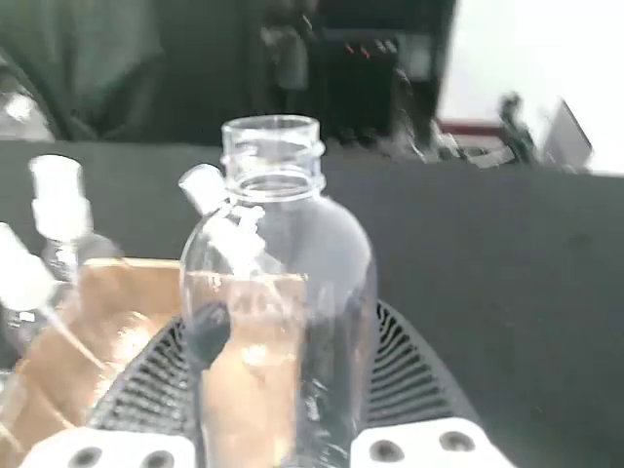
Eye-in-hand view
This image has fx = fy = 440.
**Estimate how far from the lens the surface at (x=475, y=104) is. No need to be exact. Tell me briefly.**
It's 65 in away.

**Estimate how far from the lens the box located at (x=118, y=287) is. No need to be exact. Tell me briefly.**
It's 12 in away.

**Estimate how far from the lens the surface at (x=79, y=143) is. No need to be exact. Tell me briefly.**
It's 19 in away.

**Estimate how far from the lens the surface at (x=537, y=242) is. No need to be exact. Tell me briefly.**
It's 14 in away.

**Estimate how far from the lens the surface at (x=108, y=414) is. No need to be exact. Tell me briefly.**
It's 3 in away.

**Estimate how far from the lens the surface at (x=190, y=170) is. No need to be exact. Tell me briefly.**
It's 17 in away.

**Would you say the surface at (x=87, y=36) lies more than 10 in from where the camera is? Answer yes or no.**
Yes

